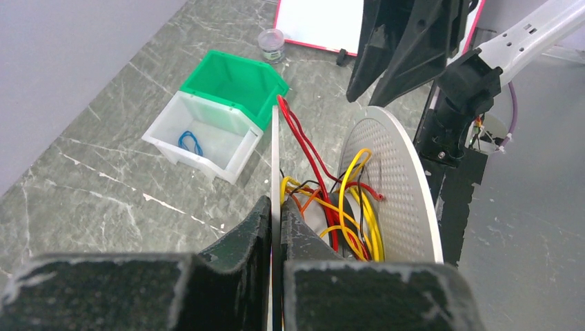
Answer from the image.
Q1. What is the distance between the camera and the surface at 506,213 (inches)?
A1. Maybe 19.3 in.

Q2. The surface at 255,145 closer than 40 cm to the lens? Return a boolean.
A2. False

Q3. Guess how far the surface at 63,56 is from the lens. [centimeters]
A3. That's 61.3 cm.

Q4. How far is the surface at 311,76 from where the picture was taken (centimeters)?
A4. It's 67.2 cm away.

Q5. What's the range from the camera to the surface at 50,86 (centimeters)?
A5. The depth is 61.1 cm.

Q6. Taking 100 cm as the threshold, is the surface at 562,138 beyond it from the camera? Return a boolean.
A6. False

